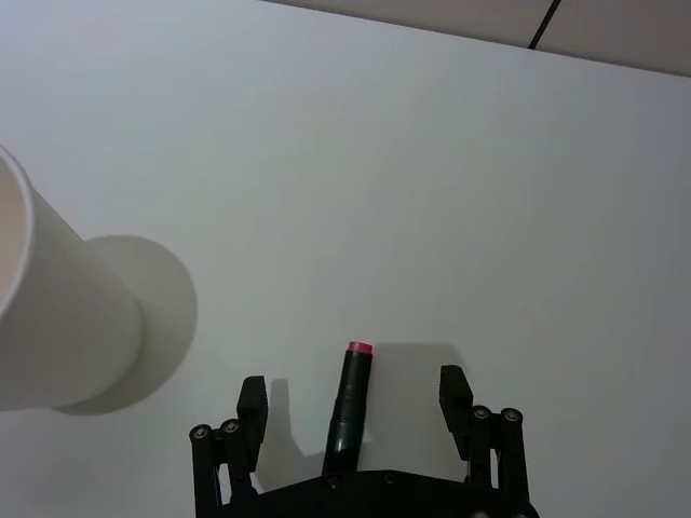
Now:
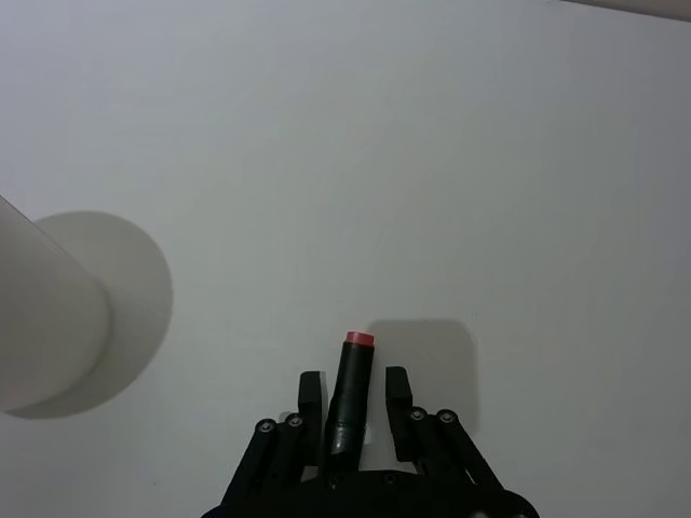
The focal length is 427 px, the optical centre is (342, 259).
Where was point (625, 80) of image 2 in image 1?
[600, 124]
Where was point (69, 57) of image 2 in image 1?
[109, 99]
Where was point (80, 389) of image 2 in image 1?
[116, 392]
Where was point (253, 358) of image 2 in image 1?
[267, 367]
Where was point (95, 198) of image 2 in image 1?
[130, 223]
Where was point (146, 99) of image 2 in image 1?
[175, 136]
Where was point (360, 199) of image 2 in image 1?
[363, 227]
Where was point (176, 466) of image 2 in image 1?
hidden
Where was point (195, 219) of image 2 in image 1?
[218, 244]
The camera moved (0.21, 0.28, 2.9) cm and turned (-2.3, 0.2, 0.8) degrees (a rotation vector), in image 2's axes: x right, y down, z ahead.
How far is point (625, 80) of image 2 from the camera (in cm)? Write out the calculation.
Match in image 1: (600, 124)
Lens distortion: small
Without the rotation = (600, 124) rotated by (2.3, -0.2, -0.8) degrees = (599, 102)
Disparity in x = 599 - 625 = -26 px
Pixels from centre = 599 - 342 = 257 px
Depth = (focal length · move right - pixels from centre · move ahead) / disparity = (427 · 0.21 - 257 · 2.9) / (-26) = (89.67 - 745.3) / (-26) = -655.63 / (-26) = 25.2 cm
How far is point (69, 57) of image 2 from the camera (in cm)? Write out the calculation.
Match in image 1: (109, 99)
Lens distortion: small
Without the rotation = (109, 99) rotated by (2.3, -0.2, -0.8) degrees = (101, 82)
Disparity in x = 101 - 69 = 32 px
Pixels from centre = 101 - 342 = -241 px
Depth = (focal length · move right - pixels from centre · move ahead) / disparity = (427 · 0.21 - (-241) · 2.9) / 32 = (89.67 - (-698.9)) / 32 = 788.57 / 32 = 24.6 cm
